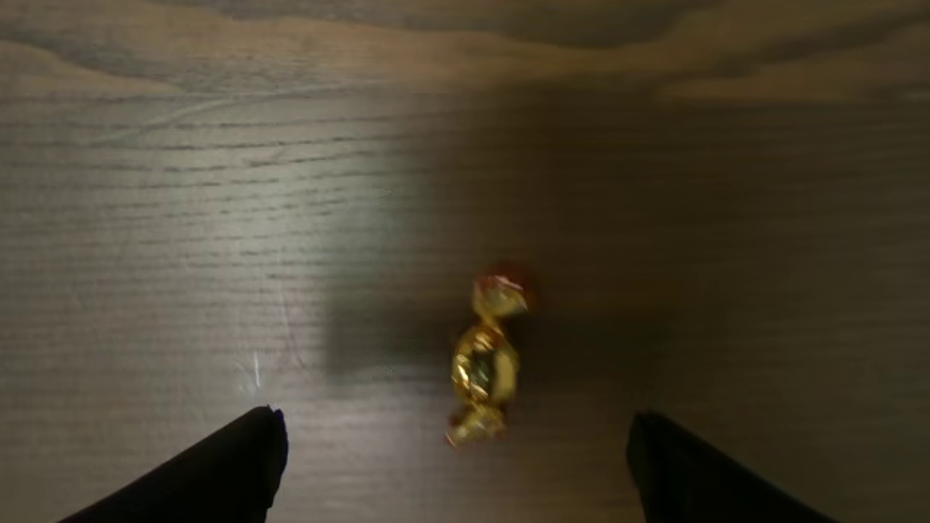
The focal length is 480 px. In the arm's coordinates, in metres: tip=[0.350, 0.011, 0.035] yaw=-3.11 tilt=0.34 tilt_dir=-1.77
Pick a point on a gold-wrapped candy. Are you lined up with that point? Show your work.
Gold-wrapped candy: pixel (486, 358)
Where the gripper would land: (453, 342)
Offset right in the picture ≈ 0.010 m
Offset up in the picture ≈ -0.004 m
Picture right, in the arm's axes = (cos(yaw), sin(yaw)) = (cos(-3.11), sin(-3.11)) = (-1.000, -0.032)
Picture up, in the arm's axes = (-sin(yaw), cos(yaw)) = (0.032, -1.000)
Move = offset right · picture right + offset up · picture up = 0.010 · (-1.000, -0.032) + (-0.004) · (0.032, -1.000) = (-0.010, 0.004) m
New position = tip + move = (0.350, 0.011) + (-0.010, 0.004) = (0.340, 0.015) m
Distance to move = √((-0.010)² + 0.004²) = 0.011 m
Lined up (within 0.02 m)? 0.011 < 0.02, so yes
